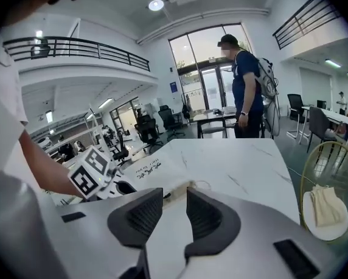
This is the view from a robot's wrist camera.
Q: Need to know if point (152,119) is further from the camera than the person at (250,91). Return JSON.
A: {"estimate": true}
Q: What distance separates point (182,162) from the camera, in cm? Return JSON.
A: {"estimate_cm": 43.5}
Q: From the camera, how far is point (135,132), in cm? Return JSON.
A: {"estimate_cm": 570.6}
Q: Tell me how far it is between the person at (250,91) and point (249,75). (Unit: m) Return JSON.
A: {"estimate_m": 0.133}
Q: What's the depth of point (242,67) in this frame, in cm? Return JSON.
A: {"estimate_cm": 57.5}
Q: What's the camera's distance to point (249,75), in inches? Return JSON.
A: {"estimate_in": 21.7}
